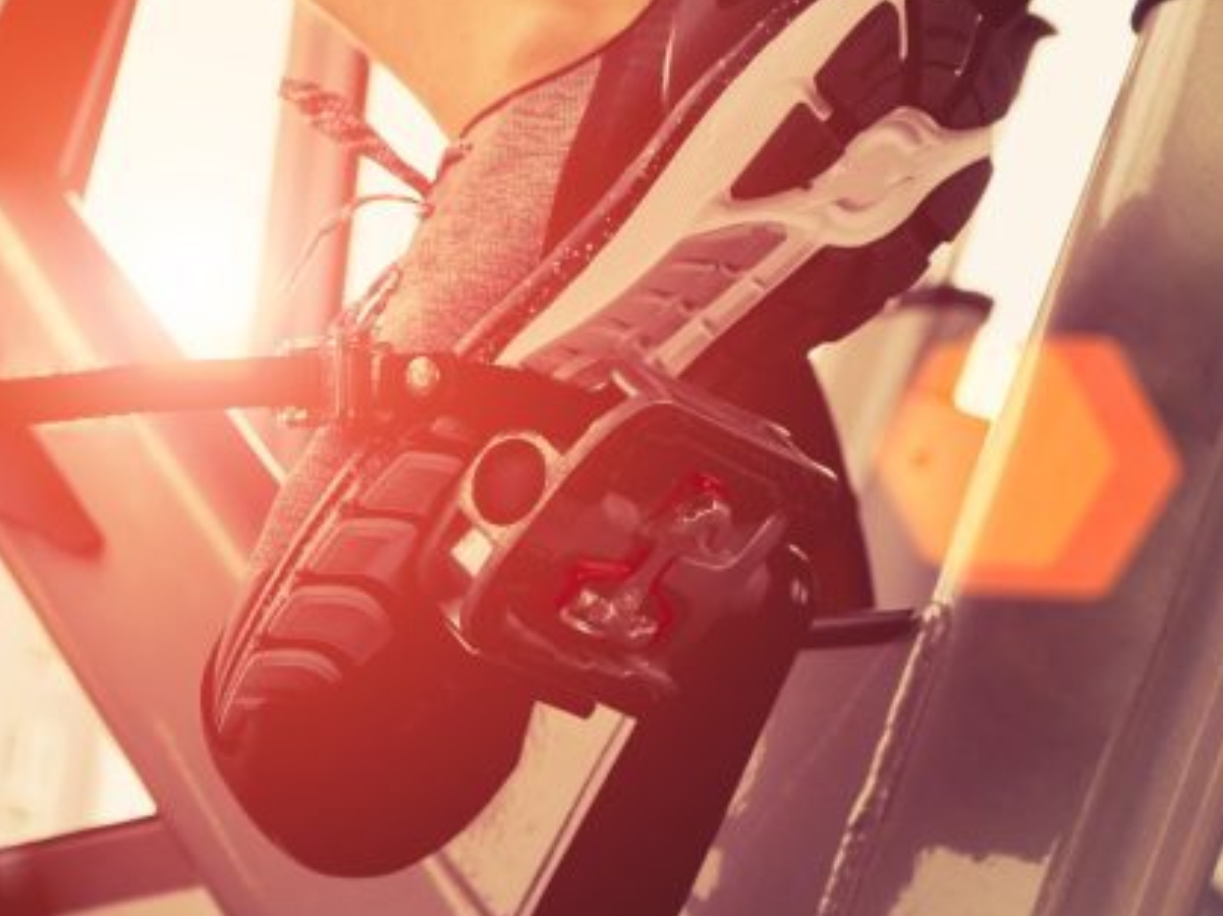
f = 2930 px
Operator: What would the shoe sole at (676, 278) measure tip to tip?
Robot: Roughly 238 mm.
